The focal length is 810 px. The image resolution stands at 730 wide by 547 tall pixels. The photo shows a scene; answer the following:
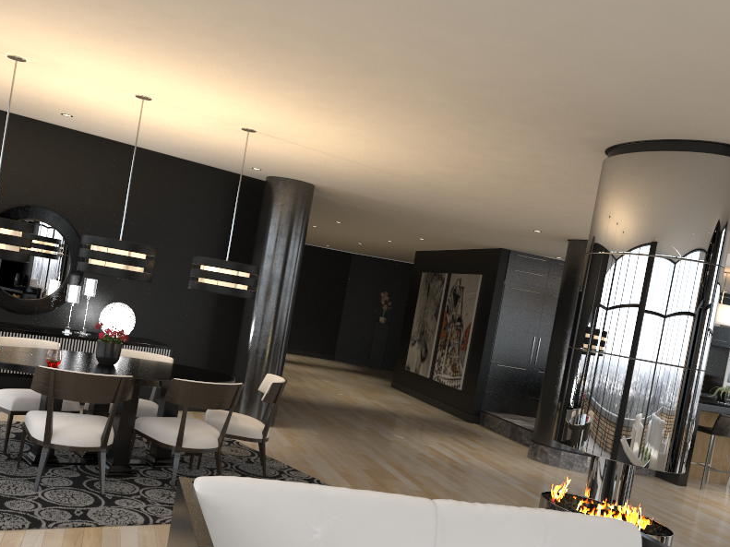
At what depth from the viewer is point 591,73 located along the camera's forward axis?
381 centimetres

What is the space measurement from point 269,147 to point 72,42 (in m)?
2.55

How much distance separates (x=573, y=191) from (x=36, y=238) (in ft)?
16.5

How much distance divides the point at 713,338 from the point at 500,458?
6018mm

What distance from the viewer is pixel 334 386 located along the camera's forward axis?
14.4 m

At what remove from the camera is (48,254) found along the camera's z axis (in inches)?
313

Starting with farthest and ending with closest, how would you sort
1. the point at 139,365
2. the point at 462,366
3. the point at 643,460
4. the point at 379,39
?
the point at 462,366 > the point at 139,365 > the point at 643,460 > the point at 379,39

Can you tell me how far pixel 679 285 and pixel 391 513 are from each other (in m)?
2.36

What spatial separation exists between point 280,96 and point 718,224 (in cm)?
271

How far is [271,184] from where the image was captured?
8.98m

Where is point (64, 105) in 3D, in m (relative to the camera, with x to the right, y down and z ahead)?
(-2.52, -1.40, 6.85)

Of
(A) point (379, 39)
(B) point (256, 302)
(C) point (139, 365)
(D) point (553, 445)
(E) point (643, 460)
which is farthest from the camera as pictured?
(D) point (553, 445)

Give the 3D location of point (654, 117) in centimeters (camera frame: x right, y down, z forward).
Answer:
(149, -80, 434)

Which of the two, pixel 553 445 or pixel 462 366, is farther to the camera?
pixel 462 366

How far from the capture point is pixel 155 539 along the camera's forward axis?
452 cm

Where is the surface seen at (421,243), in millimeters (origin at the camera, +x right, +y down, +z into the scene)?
(968, -517, 14200)

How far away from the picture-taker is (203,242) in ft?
29.6

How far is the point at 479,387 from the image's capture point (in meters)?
12.5

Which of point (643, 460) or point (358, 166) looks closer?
point (643, 460)

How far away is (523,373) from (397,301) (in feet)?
26.0

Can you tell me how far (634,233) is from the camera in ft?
15.7

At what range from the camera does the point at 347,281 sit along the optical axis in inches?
804
